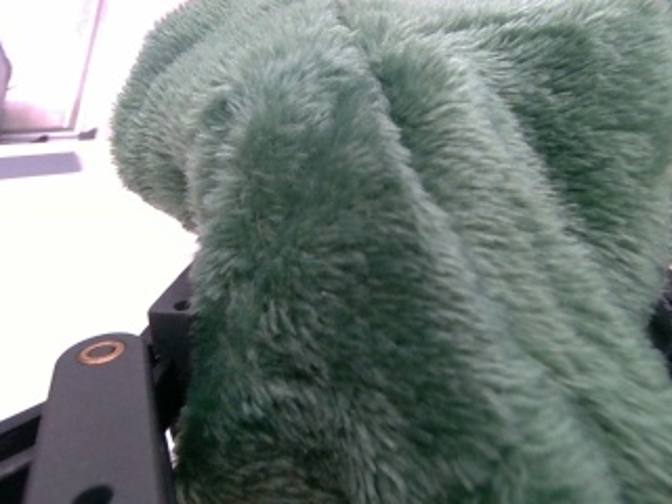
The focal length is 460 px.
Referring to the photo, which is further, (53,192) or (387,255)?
(53,192)

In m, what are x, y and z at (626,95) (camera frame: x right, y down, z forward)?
(0.043, -0.023, 0.063)

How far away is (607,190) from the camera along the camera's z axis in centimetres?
6.4

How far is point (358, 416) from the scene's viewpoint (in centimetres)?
6.3

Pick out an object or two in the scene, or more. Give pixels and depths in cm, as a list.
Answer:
- green cloth [429, 242]: 6.2 cm

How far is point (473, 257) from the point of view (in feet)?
0.20

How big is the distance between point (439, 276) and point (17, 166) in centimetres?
26.6

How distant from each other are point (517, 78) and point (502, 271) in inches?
1.20

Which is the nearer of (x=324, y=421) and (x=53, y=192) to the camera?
(x=324, y=421)

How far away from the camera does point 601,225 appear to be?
65 mm

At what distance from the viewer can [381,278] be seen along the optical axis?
64mm

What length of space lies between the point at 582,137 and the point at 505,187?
1.5 centimetres

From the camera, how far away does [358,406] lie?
0.06m

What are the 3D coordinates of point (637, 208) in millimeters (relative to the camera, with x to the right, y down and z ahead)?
(45, -6, 64)

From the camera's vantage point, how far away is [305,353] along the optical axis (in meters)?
0.07

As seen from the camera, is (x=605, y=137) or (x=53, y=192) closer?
(x=605, y=137)

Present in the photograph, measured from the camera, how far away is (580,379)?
57 millimetres

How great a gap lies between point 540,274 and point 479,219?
11 millimetres
